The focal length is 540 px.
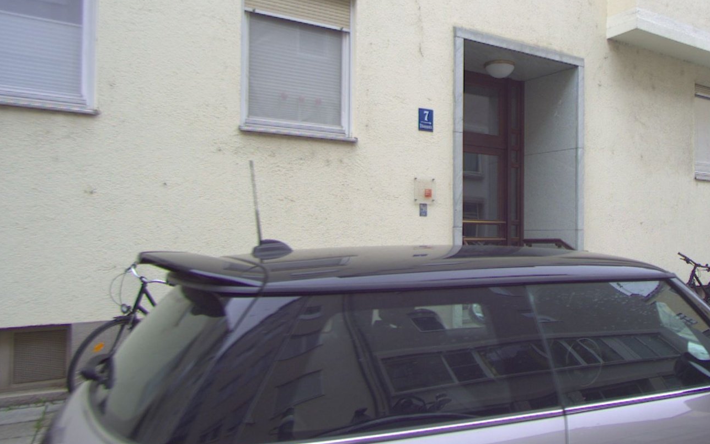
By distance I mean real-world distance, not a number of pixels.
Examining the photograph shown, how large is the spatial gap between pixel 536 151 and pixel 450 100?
80.8 inches

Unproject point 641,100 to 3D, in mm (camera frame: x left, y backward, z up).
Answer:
(-4353, -7815, 1788)

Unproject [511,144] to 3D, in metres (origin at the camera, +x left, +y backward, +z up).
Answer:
(-2.37, -8.02, 1.14)

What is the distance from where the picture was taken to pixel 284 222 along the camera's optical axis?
5589 mm

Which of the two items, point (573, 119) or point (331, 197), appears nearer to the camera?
point (331, 197)

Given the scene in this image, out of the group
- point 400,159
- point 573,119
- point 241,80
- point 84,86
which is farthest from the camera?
point 573,119

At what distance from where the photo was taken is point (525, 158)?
25.8 ft

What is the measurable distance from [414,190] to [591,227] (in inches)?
117

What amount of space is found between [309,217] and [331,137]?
2.77ft

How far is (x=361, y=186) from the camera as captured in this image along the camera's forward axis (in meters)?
5.92

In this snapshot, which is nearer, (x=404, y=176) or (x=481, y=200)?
(x=404, y=176)

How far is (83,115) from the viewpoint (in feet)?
16.1

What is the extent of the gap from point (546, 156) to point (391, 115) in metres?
2.75

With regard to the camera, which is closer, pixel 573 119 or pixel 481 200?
pixel 573 119

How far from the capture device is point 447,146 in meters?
6.34

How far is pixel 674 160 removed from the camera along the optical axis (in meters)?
8.13

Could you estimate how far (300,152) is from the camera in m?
5.65

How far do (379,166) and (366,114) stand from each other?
565mm

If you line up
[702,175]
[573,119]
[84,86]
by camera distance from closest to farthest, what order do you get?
[84,86] < [573,119] < [702,175]

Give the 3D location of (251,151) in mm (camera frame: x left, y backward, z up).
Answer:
(986, -5457, 656)

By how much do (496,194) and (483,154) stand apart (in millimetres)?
1385

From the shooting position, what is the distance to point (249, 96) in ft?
18.5

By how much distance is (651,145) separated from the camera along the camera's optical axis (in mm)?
7902
